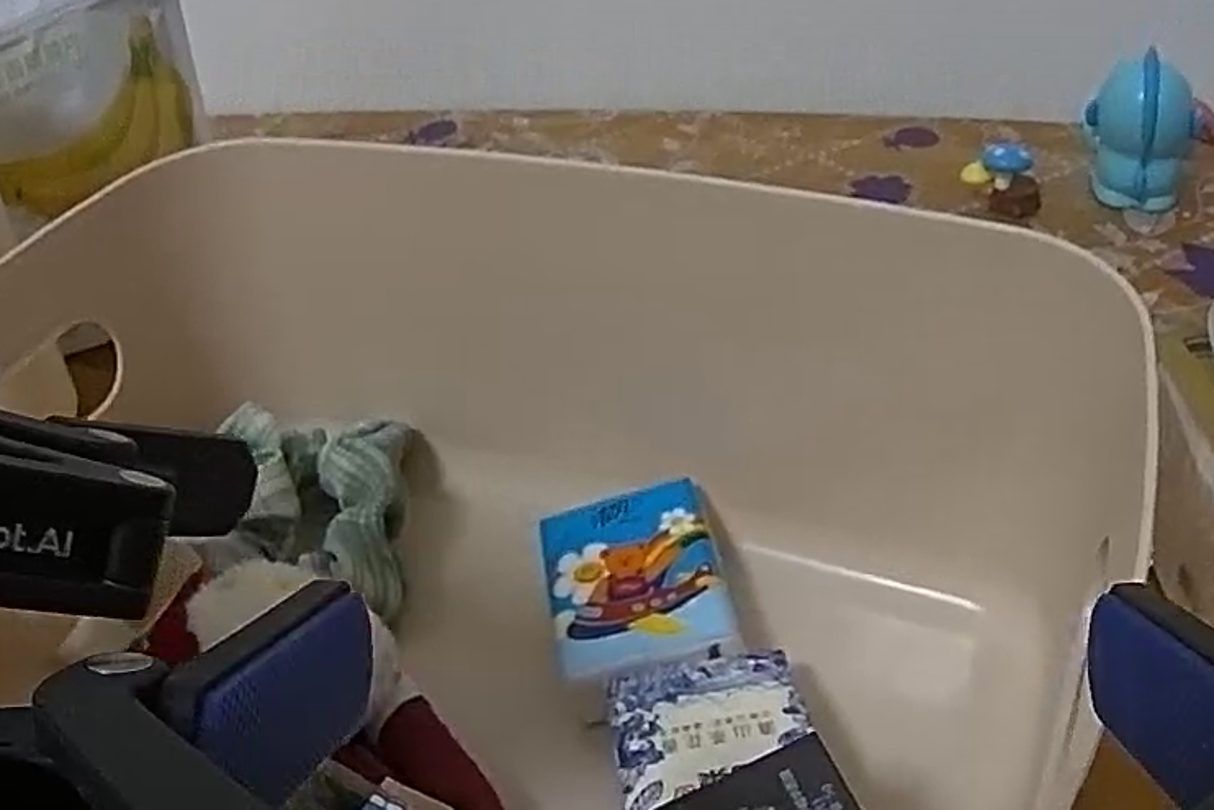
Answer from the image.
Query: From this camera angle, which side of the green checked scrunchie should you search to find the blue tissue pack: left or right?
Result: Right
Query: Poking the banana-chip bag seen at column 97, row 99 so it moves toward the image's vertical centre line: left or right side?
Result: Left
Query: If the blue tissue pack slid into the green checked scrunchie, which way would the green checked scrunchie get knocked from the camera's view, left or right?
Result: Left
